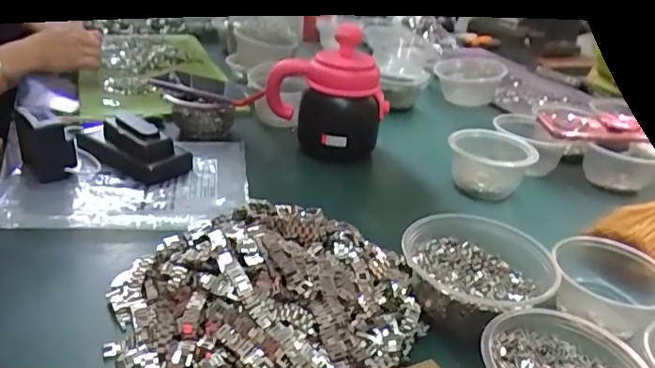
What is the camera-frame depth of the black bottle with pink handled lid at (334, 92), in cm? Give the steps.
Edge pixels: (296, 57), (358, 159)
Physical size parallel to the image plane: about 16.9 cm
Size in the image = sqrt((358 - 296)^2 + (159 - 57)^2) = 119 px
Focal length: about 540 px
Distance = focal length * physical size / size in the image = 540 * 16.9 / 119 = 76.7 cm
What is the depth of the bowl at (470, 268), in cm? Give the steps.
Edge pixels: (411, 278), (560, 278)
Physical size parallel to the image plane: about 13.9 cm
Size in the image = 560 - 411 = 149 px
Distance = focal length * physical size / size in the image = 540 * 13.9 / 149 = 50.4 cm
